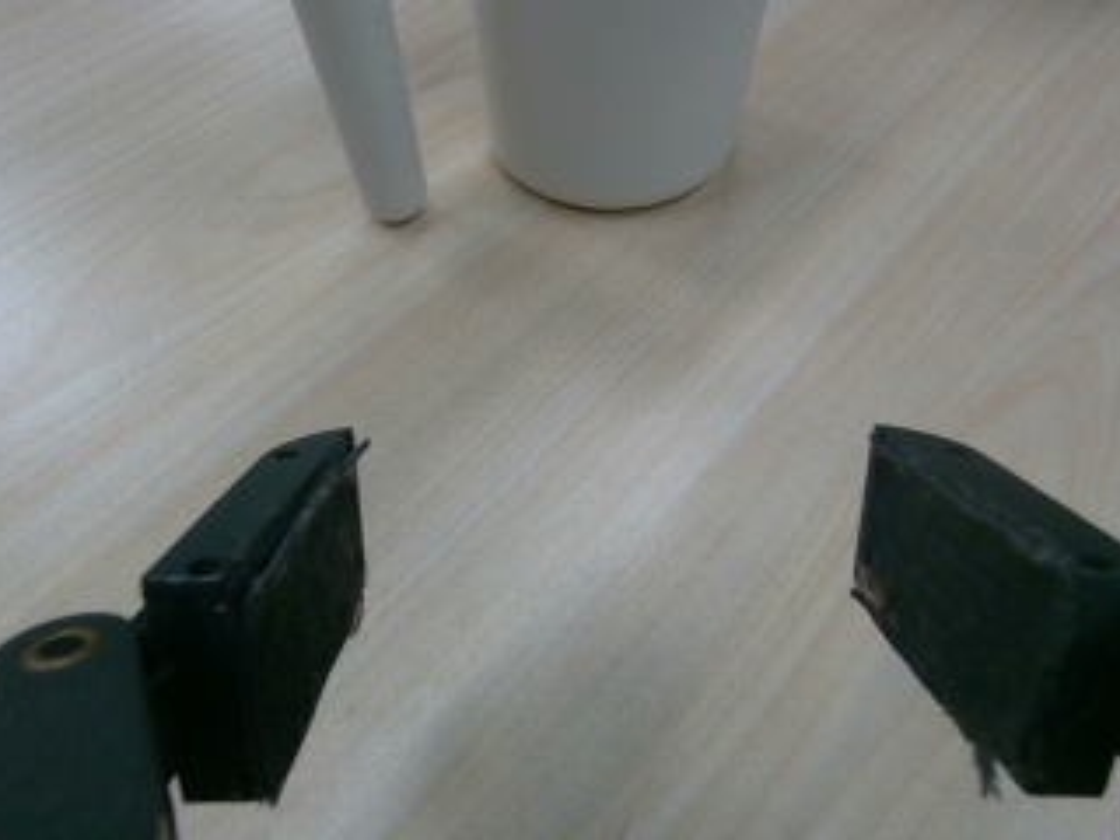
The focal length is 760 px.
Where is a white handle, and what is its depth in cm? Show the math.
Position in the image: (365, 120)
Opposite edges: (334, 114), (406, 100)
Span in the image = √((406 − 334)² + (114 − 100)²) = 73 px
Actual span ≈ 1.7 cm
Distance from the camera = focal length × actual span ÷ span in the image = 760 × 1.7 ÷ 73 = 17.7 cm
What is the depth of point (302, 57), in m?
0.26
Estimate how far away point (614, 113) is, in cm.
18.0
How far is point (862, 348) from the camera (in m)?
0.18
